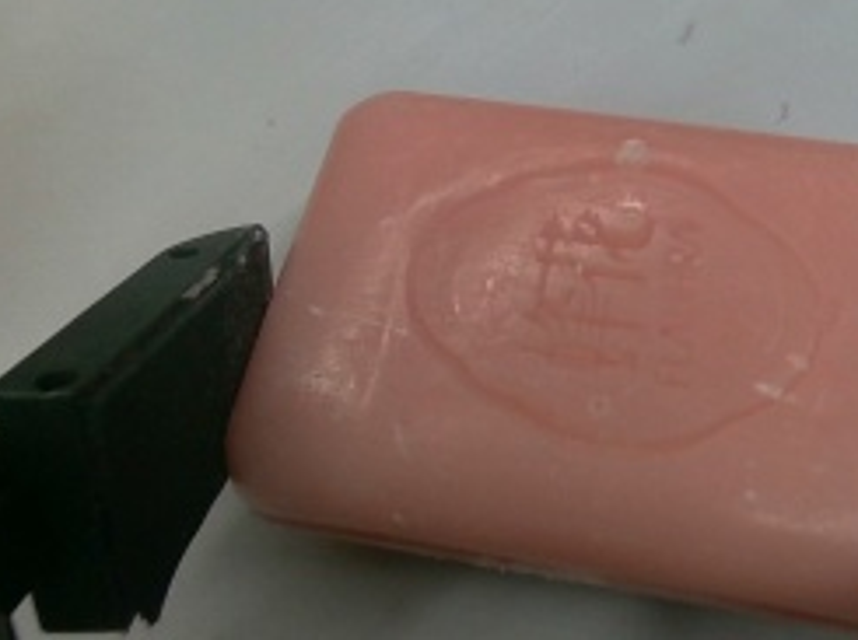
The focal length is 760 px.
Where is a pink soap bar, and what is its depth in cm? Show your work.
Location: (611, 347)
Edges: (591, 580), (667, 124)
Apparent size = √((667 − 591)² + (580 − 124)²) = 462 px
Real size ≈ 4.7 cm
Distance from the camera = focal length × real size ÷ apparent size = 760 × 4.7 ÷ 462 = 7.7 cm
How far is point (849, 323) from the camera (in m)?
0.074
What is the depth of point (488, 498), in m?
0.070
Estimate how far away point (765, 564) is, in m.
0.066
